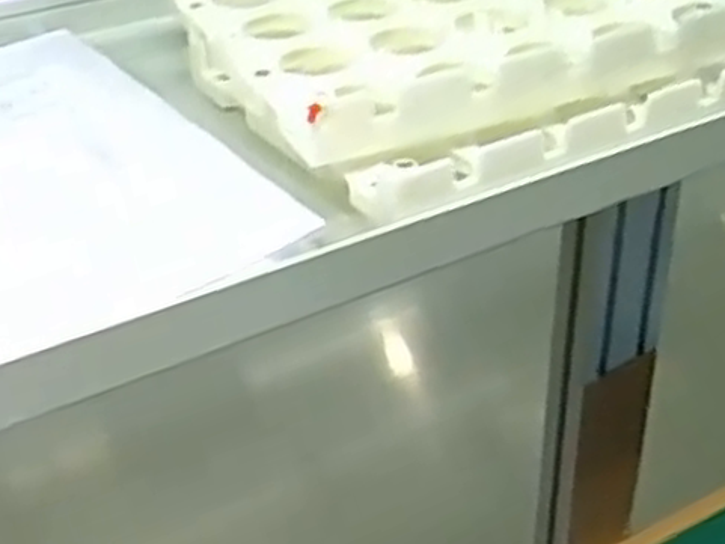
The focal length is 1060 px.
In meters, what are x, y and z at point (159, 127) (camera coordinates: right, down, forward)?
(-0.088, -0.063, 0.457)

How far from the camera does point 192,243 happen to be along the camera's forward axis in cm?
40.5

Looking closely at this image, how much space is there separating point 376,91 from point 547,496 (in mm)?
644

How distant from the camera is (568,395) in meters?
0.897

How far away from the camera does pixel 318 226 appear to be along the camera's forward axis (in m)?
0.405

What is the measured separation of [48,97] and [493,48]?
0.199m

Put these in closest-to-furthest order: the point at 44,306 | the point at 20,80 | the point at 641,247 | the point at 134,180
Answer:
the point at 44,306 → the point at 134,180 → the point at 20,80 → the point at 641,247

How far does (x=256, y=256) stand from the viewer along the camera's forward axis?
0.398 meters

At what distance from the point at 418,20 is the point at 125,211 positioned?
0.162m

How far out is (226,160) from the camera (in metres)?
0.440

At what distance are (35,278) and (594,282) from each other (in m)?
0.546

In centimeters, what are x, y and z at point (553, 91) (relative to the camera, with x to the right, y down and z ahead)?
(7.8, -7.4, 44.0)

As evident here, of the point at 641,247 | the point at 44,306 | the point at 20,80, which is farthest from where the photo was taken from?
the point at 641,247

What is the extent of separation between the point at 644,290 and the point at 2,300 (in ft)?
1.949

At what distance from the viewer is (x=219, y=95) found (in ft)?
1.639

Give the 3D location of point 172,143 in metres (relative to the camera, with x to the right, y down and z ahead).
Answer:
(-0.081, -0.054, 0.449)

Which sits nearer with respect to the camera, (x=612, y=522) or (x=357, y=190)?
(x=357, y=190)

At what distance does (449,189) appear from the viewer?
0.398 meters

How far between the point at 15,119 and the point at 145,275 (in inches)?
4.79

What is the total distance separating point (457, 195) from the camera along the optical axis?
40.0 cm

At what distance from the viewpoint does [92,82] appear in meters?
0.484

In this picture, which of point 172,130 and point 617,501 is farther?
point 617,501

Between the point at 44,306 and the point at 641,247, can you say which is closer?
the point at 44,306
